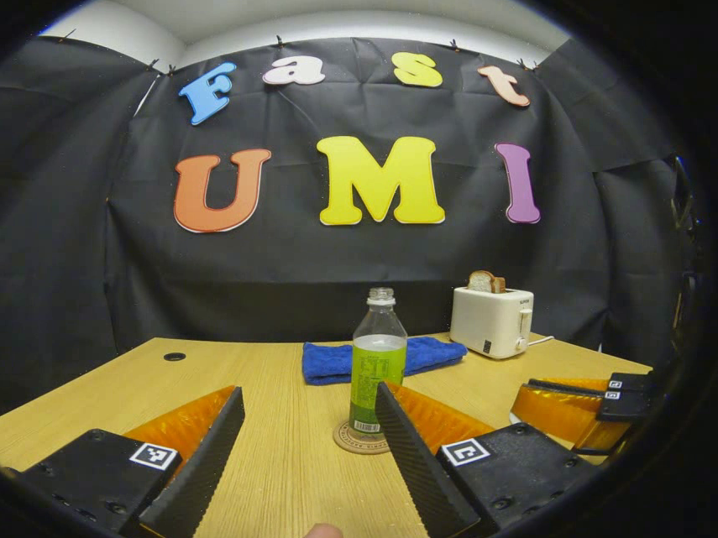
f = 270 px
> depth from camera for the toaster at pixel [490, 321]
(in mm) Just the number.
513
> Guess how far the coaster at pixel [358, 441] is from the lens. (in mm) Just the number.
249
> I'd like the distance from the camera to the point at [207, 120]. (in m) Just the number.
0.644
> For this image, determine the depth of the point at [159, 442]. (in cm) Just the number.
6.1
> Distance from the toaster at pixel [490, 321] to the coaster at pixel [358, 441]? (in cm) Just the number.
39.4
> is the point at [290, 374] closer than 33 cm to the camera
nope
